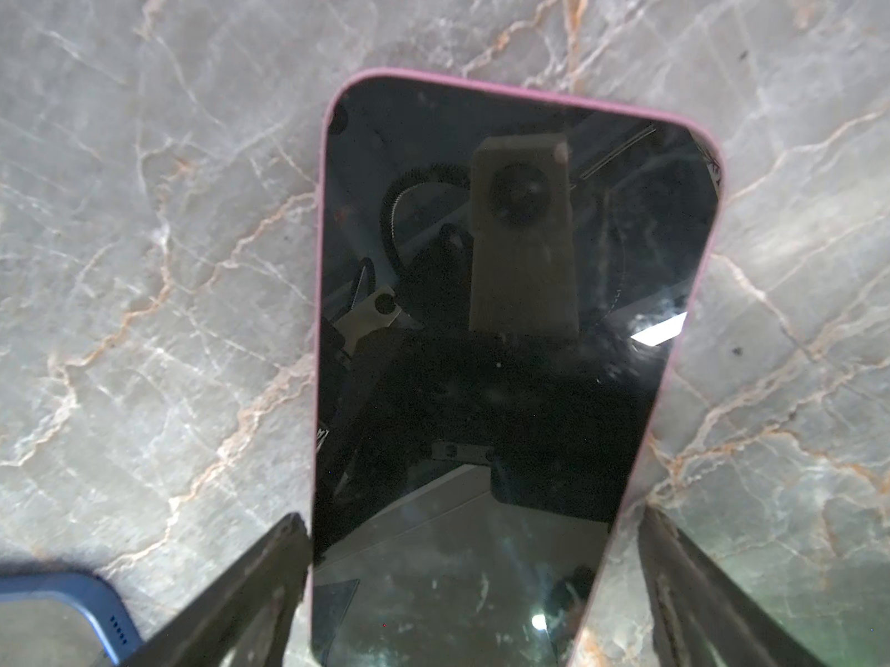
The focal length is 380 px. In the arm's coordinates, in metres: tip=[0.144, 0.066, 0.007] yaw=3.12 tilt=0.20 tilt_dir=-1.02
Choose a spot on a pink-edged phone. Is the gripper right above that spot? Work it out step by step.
Pink-edged phone: pixel (507, 317)
Where the gripper would land: (467, 534)
Gap right in the picture: about 0.008 m
Gap up in the picture: about 0.053 m
Picture right, in the arm's axes = (cos(yaw), sin(yaw)) = (cos(3.12), sin(3.12)) = (-1.000, 0.022)
Picture up, in the arm's axes = (-sin(yaw), cos(yaw)) = (-0.022, -1.000)
Move = gap right * picture right + gap up * picture up = 0.008 * (-1.000, 0.022) + 0.053 * (-0.022, -1.000) = (-0.009, -0.053) m
Target = tip + move = (0.144, 0.066) + (-0.009, -0.053) = (0.135, 0.013) m
Distance to move = sqrt((-0.009)^2 + (-0.053)^2) = 0.054 m
Lined up (within 0.02 m)? 0.054 >= 0.02, so no
